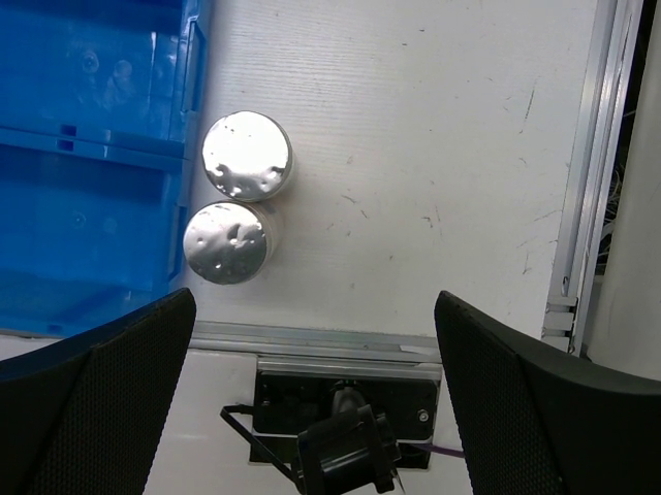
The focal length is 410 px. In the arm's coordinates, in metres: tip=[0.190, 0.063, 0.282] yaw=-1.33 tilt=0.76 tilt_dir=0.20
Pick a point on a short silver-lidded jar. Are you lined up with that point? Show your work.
Short silver-lidded jar: at (246, 149)
Where the gripper would land, going straight down: (314, 235)
Offset right in the picture ≈ -0.044 m
Offset up in the picture ≈ 0.068 m
Picture right, in the arm's axes = (cos(yaw), sin(yaw)) = (cos(-1.33), sin(-1.33)) = (0.238, -0.971)
Picture up, in the arm's axes = (-sin(yaw), cos(yaw)) = (0.971, 0.238)
Move = offset right · picture right + offset up · picture up = -0.044 · (0.238, -0.971) + 0.068 · (0.971, 0.238) = (0.056, 0.059) m
Target = tip + move = (0.190, 0.063) + (0.056, 0.059) = (0.246, 0.122) m
Distance to move = √(0.056² + 0.059²) = 0.081 m
Lined up (within 0.02 m)? 0.081 ≥ 0.02, so no
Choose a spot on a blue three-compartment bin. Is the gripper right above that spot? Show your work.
Blue three-compartment bin: at (101, 77)
Where the gripper would land, going straight down: (314, 235)
Offset right in the picture ≈ -0.205 m
Offset up in the picture ≈ 0.151 m
Picture right, in the arm's axes = (cos(yaw), sin(yaw)) = (cos(-1.33), sin(-1.33)) = (0.238, -0.971)
Picture up, in the arm's axes = (-sin(yaw), cos(yaw)) = (0.971, 0.238)
Move = offset right · picture right + offset up · picture up = -0.205 · (0.238, -0.971) + 0.151 · (0.971, 0.238) = (0.098, 0.235) m
Target = tip + move = (0.190, 0.063) + (0.098, 0.235) = (0.288, 0.298) m
Distance to move = √(0.098² + 0.235²) = 0.255 m
Lined up (within 0.02 m)? 0.255 ≥ 0.02, so no
